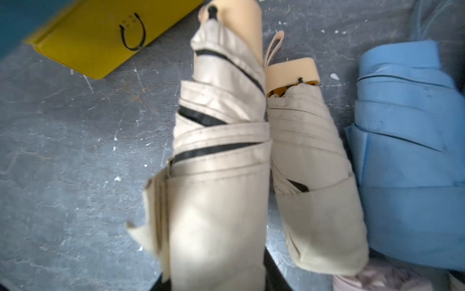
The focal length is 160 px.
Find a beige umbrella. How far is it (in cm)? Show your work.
Pixel: (315, 186)
Endpoints: (281, 31), (334, 273)
Size in the image = sqrt((334 - 281)**2 + (273 - 31)**2) = 248 px
Real size ~ 21.9 cm
Distance = focal length * real size / size in the image = 160 * 21.9 / 248 = 14.1 cm
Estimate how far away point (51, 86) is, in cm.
26.0
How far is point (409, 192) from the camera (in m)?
0.118
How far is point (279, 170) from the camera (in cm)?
14.6
